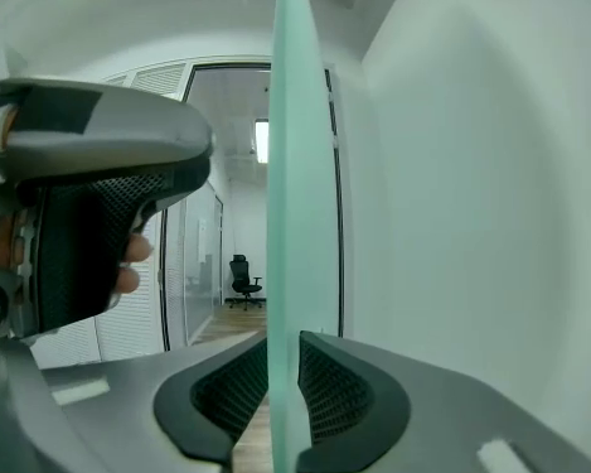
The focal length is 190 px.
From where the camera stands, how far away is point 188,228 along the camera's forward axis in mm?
1948

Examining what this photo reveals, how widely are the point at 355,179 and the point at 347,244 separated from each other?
320mm

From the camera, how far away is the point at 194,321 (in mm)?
2013

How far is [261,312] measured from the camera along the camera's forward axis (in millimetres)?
3361

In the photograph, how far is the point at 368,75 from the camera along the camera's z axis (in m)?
0.94

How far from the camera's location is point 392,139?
83.4 centimetres

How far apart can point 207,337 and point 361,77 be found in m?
3.02

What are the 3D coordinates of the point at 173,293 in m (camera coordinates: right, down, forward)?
(-1.144, 0.528, 1.545)

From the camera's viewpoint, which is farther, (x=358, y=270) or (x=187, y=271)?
(x=187, y=271)

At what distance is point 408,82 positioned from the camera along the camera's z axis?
65.9 centimetres

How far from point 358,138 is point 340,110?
186 millimetres

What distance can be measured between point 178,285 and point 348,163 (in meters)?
1.83

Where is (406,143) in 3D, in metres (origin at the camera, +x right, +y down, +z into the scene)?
(0.497, -0.420, 0.743)

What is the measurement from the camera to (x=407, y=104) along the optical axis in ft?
2.29

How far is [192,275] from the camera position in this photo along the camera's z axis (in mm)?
2041

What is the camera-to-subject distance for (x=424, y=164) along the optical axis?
66.3 cm

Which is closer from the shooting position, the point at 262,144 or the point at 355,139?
the point at 355,139

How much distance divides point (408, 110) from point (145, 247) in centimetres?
102.5

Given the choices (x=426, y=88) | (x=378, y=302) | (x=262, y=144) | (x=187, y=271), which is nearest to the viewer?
(x=426, y=88)

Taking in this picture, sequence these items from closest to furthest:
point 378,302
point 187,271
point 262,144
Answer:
point 378,302
point 187,271
point 262,144

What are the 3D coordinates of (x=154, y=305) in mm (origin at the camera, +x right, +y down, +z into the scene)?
(-610, 298, 675)

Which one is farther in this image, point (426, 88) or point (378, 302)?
point (378, 302)

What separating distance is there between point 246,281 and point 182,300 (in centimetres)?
190.7
